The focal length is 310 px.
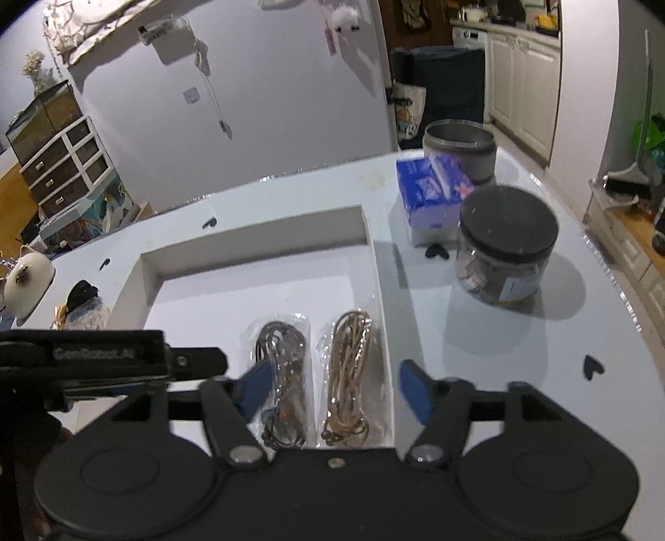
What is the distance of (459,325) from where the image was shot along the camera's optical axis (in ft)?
0.918

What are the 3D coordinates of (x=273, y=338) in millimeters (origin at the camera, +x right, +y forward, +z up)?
(-61, 283, -46)

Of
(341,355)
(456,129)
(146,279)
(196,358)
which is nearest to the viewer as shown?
(196,358)

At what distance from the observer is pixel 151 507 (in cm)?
3.5

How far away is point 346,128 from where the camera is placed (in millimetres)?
1051

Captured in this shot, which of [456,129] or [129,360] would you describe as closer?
[129,360]

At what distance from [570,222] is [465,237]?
218mm

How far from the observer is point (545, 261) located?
235 millimetres

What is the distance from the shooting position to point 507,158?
445mm

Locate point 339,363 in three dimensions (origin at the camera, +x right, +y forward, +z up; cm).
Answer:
(0.0, 25.4, -6.2)

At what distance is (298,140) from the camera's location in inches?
42.20

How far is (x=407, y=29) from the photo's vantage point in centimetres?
216.5

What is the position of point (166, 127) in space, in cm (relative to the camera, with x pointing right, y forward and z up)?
(-67.9, 95.2, 63.3)

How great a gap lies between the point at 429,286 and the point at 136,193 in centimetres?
138.8

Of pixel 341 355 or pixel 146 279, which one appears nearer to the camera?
pixel 341 355

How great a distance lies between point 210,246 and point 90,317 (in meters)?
0.236

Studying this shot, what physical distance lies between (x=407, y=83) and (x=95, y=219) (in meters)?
1.323

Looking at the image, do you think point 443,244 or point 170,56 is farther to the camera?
point 170,56

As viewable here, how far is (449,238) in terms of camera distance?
1.122 feet

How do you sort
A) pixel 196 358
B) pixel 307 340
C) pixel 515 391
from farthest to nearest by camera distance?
pixel 307 340, pixel 196 358, pixel 515 391

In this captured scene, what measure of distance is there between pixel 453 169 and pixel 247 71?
2.992 feet

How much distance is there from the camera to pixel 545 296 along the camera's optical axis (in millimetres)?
275

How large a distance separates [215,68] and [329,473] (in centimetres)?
118.9
